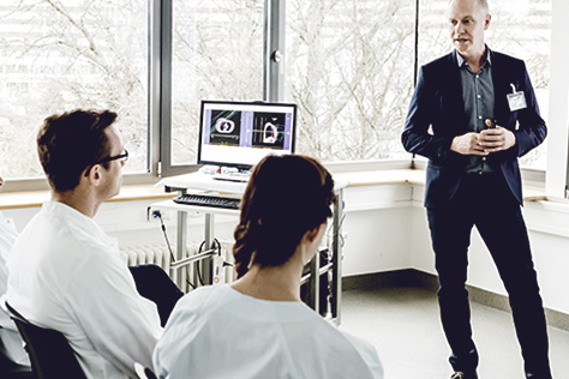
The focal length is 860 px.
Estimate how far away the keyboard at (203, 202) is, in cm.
422.3
